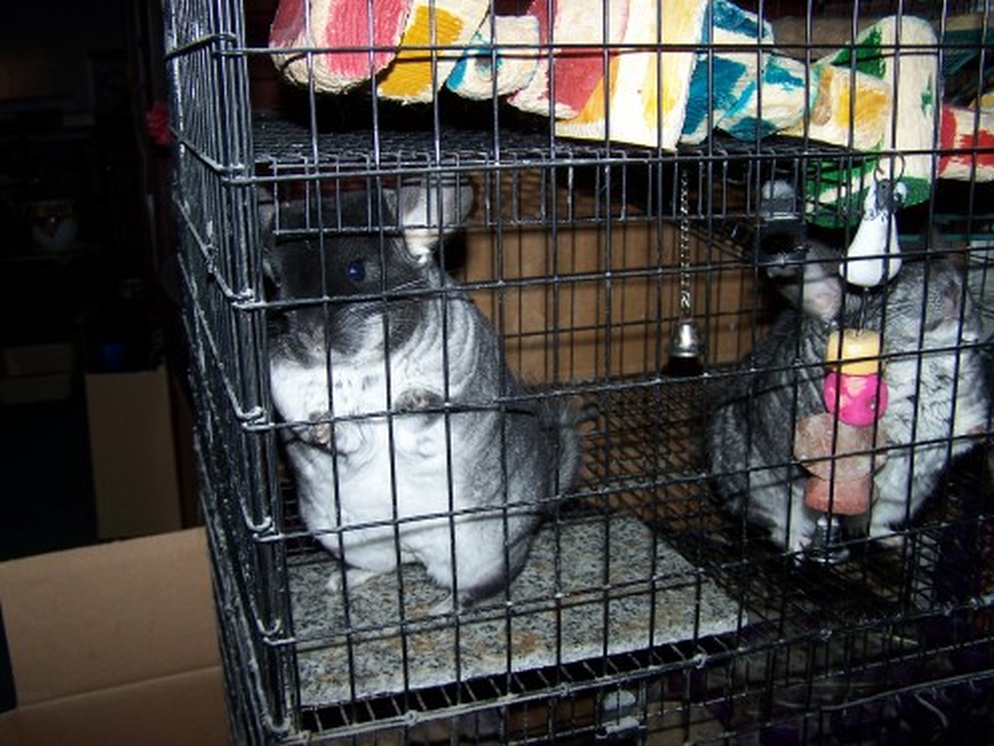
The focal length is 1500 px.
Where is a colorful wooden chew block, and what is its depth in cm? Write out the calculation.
Location: (904, 115)
Edge pixels: (850, 219), (912, 17)
Size in the image = √((912 - 850)² + (219 - 17)²) = 211 px
True size ≈ 12.4 cm
Depth = focal length · true size / size in the image = 1500 · 12.4 / 211 = 88.2 cm
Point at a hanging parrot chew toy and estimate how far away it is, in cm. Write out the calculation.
Location: (850, 388)
Edge pixels: (826, 560), (886, 179)
Size in the image = √((886 - 826)² + (560 - 179)²) = 386 px
True size ≈ 22.5 cm
Depth = focal length · true size / size in the image = 1500 · 22.5 / 386 = 87.4 cm
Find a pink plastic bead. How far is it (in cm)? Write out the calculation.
Location: (856, 398)
Edge pixels: (824, 388), (886, 406)
Size in the image = √((886 - 824)² + (406 - 388)²) = 65 px
True size ≈ 3.8 cm
Depth = focal length · true size / size in the image = 1500 · 3.8 / 65 = 87.7 cm
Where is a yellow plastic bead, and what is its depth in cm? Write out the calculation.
Location: (854, 351)
Edge pixels: (826, 349), (878, 353)
Size in the image = √((878 - 826)² + (353 - 349)²) = 52 px
True size ≈ 3.0 cm
Depth = focal length · true size / size in the image = 1500 · 3.0 / 52 = 86.5 cm
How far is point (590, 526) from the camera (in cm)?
119.7
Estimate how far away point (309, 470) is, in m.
1.04
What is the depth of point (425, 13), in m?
0.77
